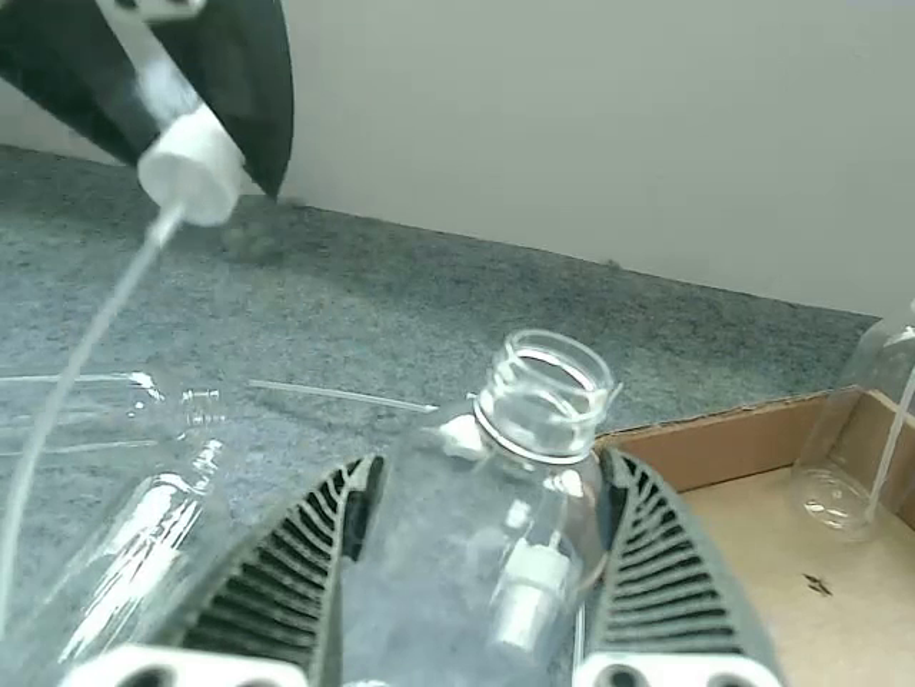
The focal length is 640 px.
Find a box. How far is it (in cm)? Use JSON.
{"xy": [834, 600], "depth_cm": 25.2}
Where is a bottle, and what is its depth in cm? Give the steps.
Position in the image: (478, 566)
Edges: (381, 502), (608, 518)
Size in the image = √((608 − 381)² + (518 − 502)²) = 228 px
Actual size ≈ 4.2 cm
Distance = focal length × actual size / size in the image = 640 × 4.2 / 228 = 11.8 cm
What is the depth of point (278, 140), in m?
0.156
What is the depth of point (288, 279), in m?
0.417
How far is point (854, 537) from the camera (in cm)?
28.0
